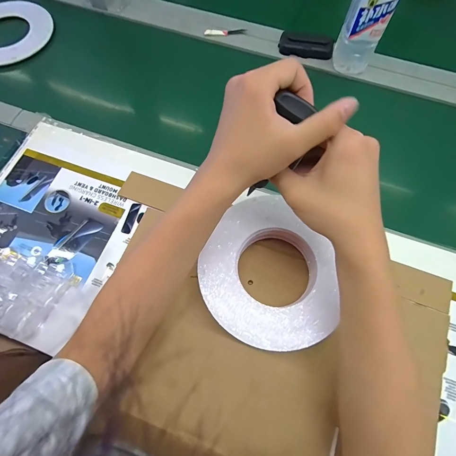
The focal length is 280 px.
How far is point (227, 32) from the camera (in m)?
0.60
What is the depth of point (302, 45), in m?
0.56
